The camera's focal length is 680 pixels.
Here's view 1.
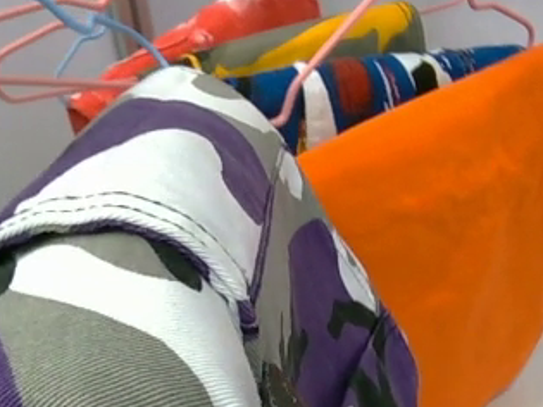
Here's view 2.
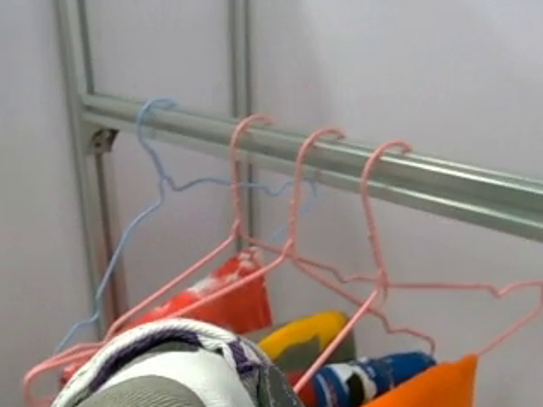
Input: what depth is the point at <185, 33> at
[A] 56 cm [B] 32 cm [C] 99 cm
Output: C
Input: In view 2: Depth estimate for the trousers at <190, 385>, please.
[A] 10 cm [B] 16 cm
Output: A
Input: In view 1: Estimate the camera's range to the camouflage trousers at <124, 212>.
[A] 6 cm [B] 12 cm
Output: B
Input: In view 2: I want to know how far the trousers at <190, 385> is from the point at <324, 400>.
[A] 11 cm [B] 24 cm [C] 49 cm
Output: C
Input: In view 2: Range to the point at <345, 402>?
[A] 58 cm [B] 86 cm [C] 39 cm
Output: A
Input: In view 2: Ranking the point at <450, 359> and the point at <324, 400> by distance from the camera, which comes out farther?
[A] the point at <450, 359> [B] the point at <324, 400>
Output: A
